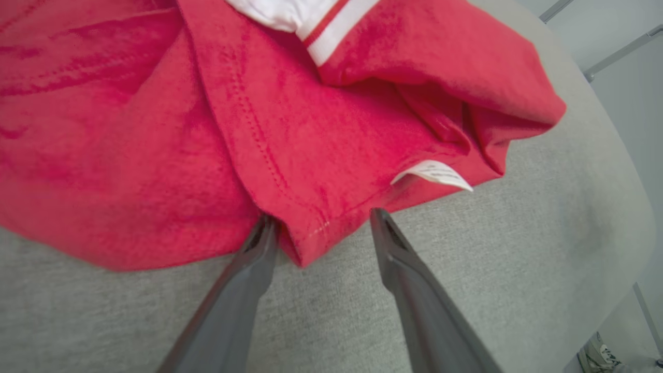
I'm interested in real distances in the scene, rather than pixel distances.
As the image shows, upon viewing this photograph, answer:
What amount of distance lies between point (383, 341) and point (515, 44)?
173mm

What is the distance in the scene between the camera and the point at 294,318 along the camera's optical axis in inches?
3.88

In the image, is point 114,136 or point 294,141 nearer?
point 114,136

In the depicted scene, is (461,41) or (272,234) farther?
(461,41)

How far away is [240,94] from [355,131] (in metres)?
0.055

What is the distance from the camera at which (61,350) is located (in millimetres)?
69

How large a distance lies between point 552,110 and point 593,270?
6.86 inches

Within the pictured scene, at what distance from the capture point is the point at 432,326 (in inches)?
2.39

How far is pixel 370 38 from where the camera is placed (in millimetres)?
111

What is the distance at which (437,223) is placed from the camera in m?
0.142

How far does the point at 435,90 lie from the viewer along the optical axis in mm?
136

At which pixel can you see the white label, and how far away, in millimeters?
(432, 173), 107 millimeters

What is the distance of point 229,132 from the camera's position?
9.4 centimetres

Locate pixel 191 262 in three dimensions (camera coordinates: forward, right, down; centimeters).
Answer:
(9.0, -4.9, 2.9)

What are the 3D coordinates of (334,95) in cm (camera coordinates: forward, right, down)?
(12.5, 0.2, -4.2)

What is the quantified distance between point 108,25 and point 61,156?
0.162 ft

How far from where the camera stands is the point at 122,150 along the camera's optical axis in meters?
0.081

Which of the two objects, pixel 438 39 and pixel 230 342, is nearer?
pixel 230 342
